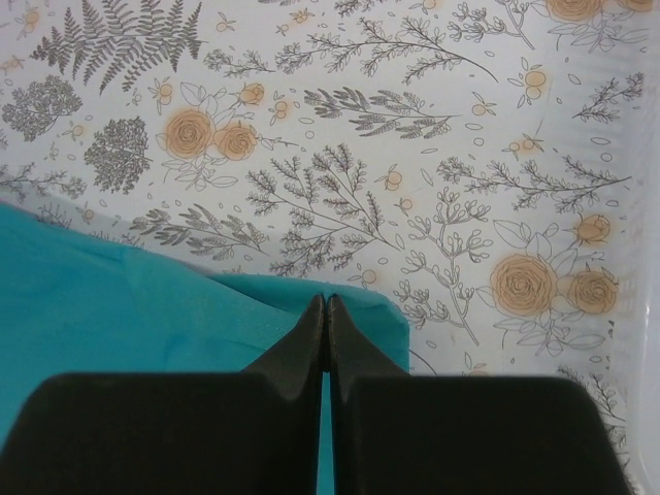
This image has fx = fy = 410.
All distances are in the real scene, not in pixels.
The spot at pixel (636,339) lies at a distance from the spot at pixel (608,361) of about 0.02 metres.
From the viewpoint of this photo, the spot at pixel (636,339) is 0.24 metres away.
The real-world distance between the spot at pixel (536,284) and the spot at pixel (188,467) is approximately 0.26 metres.
